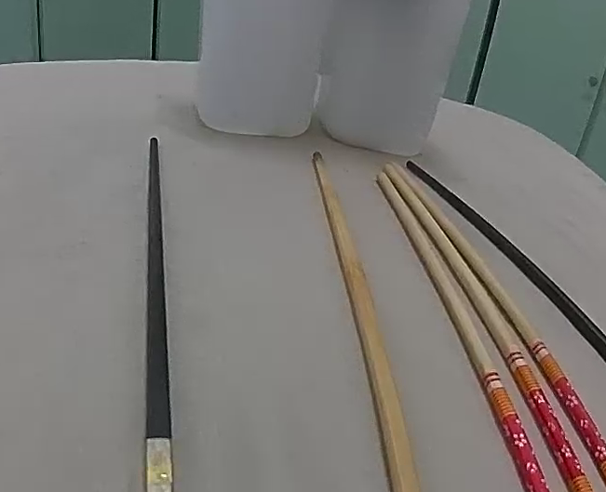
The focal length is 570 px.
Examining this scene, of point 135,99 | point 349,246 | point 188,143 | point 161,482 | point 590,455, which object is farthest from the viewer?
point 135,99

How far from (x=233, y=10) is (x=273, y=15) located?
21 millimetres

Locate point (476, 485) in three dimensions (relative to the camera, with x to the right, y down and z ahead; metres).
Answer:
(0.052, 0.063, 0.147)

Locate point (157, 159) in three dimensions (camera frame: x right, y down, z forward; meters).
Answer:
(-0.069, -0.044, 0.275)

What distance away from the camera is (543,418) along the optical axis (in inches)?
6.82

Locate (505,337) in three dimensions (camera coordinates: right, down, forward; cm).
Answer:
(7.7, 3.0, 20.5)

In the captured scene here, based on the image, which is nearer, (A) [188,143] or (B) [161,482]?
(B) [161,482]

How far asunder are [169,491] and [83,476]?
0.02 meters

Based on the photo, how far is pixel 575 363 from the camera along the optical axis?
0.21 meters

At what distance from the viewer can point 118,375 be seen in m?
0.15

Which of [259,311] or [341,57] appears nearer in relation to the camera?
[259,311]

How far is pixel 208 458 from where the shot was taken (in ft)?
0.45

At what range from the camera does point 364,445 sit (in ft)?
0.49

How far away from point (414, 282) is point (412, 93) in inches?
5.76

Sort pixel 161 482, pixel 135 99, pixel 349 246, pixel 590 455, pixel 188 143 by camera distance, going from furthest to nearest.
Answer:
pixel 135 99 → pixel 188 143 → pixel 349 246 → pixel 590 455 → pixel 161 482

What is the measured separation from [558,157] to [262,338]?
38.3 cm

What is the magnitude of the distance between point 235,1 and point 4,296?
7.65 inches

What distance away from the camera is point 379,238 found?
0.25 meters

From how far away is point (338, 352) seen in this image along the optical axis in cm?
18.2

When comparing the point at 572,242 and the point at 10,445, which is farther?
the point at 572,242

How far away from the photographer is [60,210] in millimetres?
225

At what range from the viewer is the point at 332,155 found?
0.33 meters

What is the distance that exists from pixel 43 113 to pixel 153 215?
0.15m
